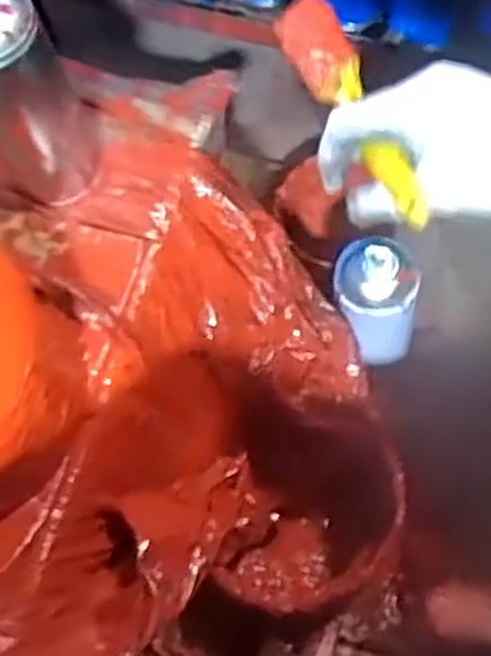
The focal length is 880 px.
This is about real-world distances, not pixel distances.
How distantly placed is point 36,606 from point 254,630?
0.699ft

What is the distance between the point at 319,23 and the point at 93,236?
20.7 centimetres

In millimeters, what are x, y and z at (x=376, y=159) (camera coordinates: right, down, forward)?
(71, -92, 474)

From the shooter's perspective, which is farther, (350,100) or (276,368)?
(276,368)

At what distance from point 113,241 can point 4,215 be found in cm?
8.0

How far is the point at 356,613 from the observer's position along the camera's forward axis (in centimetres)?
70.2

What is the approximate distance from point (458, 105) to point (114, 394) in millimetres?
279

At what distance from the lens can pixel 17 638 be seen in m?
0.520

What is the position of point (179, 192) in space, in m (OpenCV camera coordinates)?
(-0.046, -0.094, 0.614)

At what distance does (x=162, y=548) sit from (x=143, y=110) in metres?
0.309

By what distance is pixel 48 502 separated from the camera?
542 millimetres

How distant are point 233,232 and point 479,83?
0.230 metres

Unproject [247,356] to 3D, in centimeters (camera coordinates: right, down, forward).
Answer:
(0.2, 2.1, 65.8)

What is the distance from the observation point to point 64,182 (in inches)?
24.29

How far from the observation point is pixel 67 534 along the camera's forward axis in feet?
1.809

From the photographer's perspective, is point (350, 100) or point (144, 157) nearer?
point (350, 100)

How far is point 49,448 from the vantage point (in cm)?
52.3

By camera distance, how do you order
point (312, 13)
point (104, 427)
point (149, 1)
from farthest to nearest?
point (149, 1) → point (104, 427) → point (312, 13)

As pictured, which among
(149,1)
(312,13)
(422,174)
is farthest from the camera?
(149,1)

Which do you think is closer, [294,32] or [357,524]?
[294,32]

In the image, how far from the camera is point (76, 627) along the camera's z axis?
552 mm

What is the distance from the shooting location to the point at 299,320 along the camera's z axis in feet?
2.136

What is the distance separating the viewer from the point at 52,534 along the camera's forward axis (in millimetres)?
545
